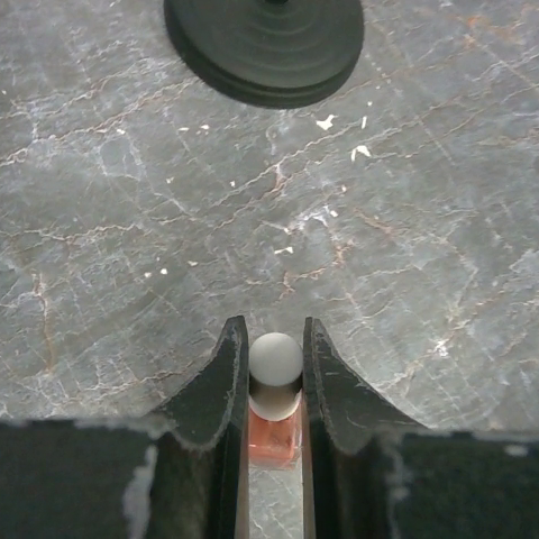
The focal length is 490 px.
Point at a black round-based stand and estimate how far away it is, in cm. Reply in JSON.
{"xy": [271, 49], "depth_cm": 24.7}
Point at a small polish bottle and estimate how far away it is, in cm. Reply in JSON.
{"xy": [274, 414], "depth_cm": 14.0}
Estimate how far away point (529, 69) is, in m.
0.311
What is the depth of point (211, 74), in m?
0.245
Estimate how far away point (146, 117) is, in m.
0.238
